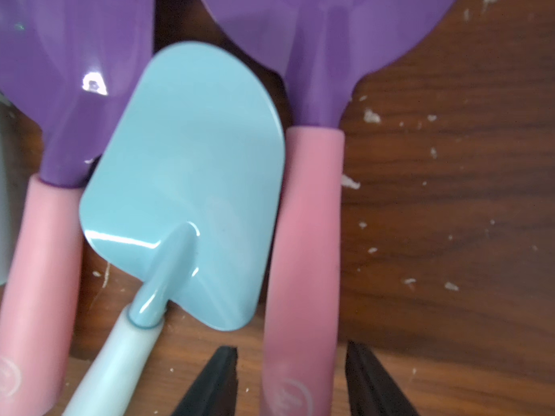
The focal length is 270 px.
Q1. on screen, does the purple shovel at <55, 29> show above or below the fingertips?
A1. In the picture, the purple shovel at <55, 29> is above the fingertips.

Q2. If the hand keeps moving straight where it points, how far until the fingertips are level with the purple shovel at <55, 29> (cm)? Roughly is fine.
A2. 4 cm ahead.

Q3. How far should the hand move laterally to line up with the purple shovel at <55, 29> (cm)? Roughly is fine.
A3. Maybe 8 cm left.

